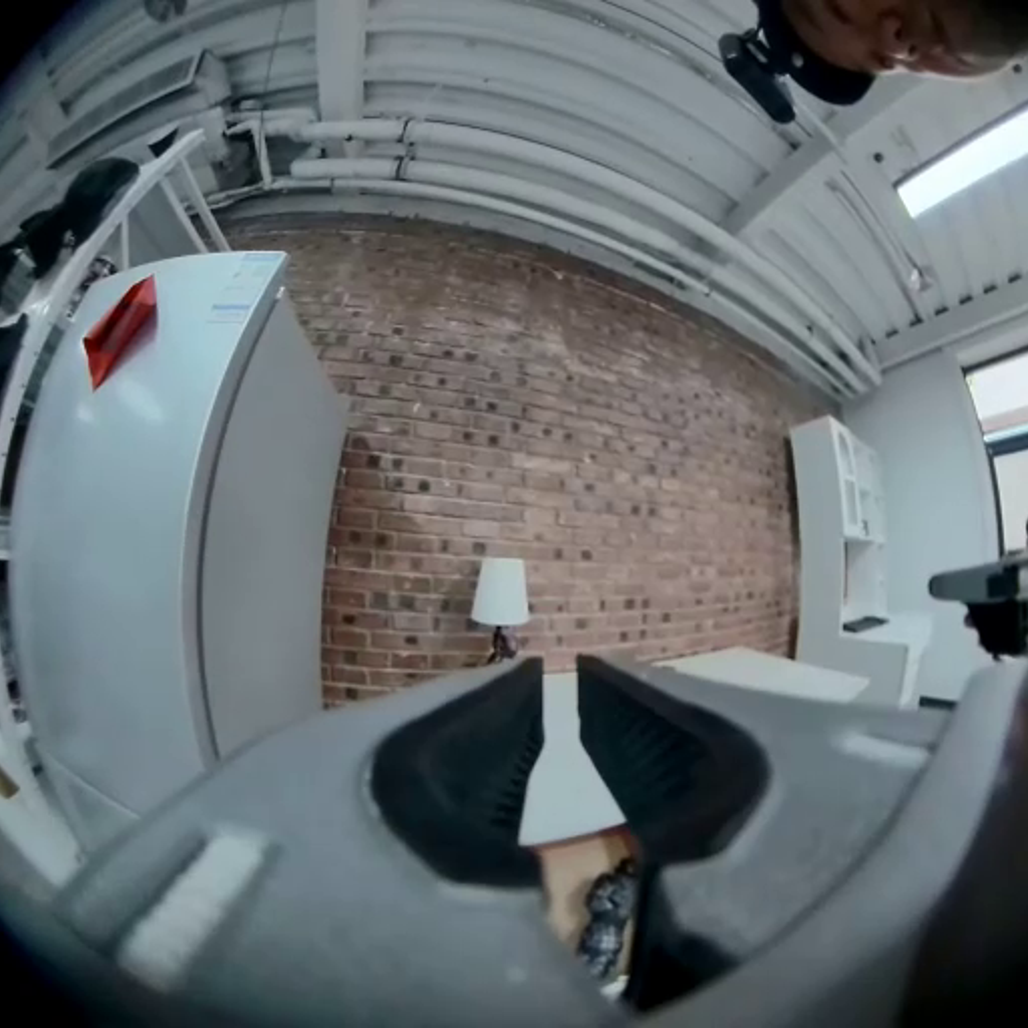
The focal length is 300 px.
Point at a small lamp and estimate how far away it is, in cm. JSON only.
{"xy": [500, 605], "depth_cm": 76.9}
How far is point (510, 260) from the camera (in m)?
1.09
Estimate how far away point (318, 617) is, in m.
0.67
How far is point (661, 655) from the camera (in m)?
1.07
